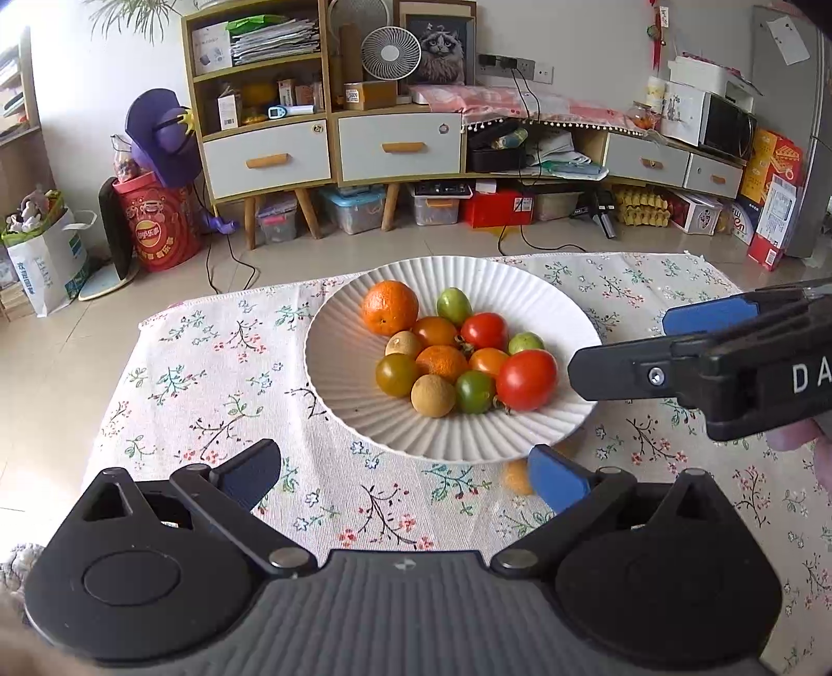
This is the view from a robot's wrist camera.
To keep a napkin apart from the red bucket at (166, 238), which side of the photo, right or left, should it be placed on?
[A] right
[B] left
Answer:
[A] right
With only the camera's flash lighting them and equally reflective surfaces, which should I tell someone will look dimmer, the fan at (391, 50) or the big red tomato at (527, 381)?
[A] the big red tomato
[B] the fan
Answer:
[B] the fan
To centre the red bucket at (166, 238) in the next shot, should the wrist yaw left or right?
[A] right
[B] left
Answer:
[B] left
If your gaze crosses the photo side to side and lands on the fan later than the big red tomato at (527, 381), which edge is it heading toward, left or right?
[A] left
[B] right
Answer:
[A] left
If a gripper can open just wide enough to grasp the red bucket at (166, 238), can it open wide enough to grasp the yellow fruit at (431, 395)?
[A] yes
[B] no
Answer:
[A] yes
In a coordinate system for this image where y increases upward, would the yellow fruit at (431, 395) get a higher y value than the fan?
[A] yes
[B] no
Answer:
[B] no
